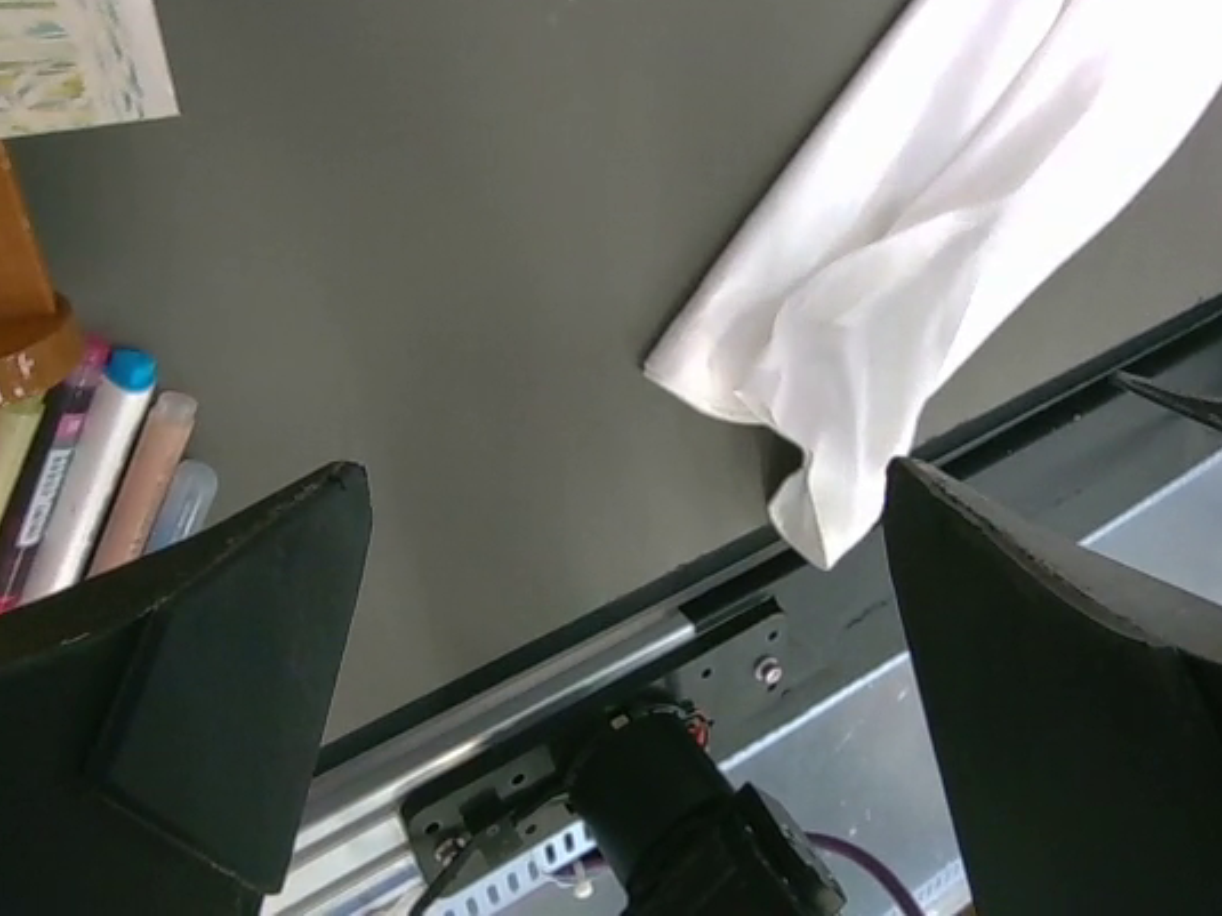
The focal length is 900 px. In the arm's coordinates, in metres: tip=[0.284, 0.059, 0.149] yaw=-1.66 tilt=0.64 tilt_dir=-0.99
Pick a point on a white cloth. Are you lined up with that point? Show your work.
White cloth: at (1070, 42)
Spot straight below the gripper: (386, 243)
Error right in the image ≈ 0.282 m
Error up in the image ≈ 0.033 m
Image right, in the arm's axes = (cos(yaw), sin(yaw)) = (cos(-1.66), sin(-1.66)) = (-0.089, -0.996)
Image up, in the arm's axes = (-sin(yaw), cos(yaw)) = (0.996, -0.089)
Move = error right * image right + error up * image up = 0.282 * (-0.089, -0.996) + 0.033 * (0.996, -0.089) = (0.008, -0.284) m
New position = tip + move = (0.284, 0.059) + (0.008, -0.284) = (0.292, -0.225) m
Length of the move = sqrt(0.008^2 + (-0.284)^2) = 0.284 m
Lined up (within 0.02 m)? 0.284 >= 0.02, so no
